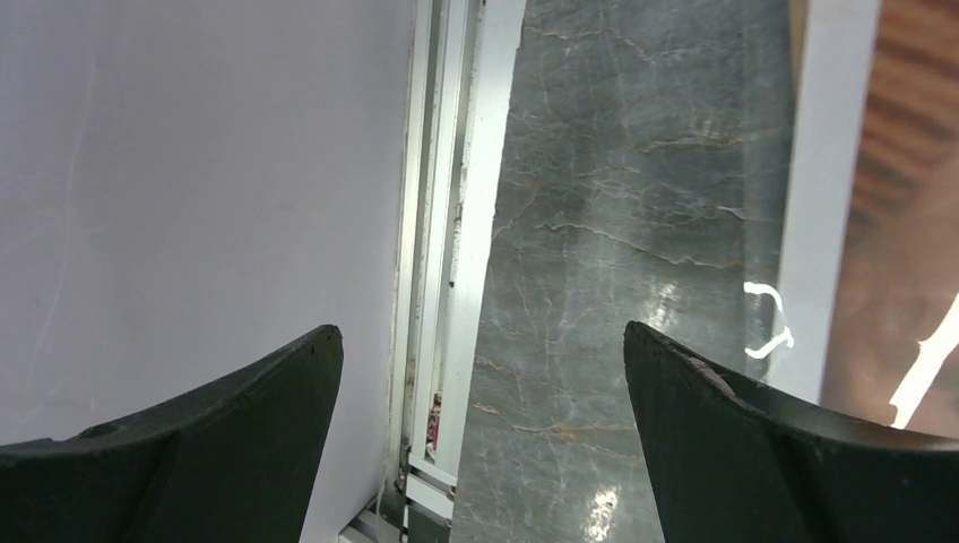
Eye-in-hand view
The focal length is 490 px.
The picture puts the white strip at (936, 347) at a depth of 150 mm.
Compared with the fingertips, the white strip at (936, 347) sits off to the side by 141 mm to the right.
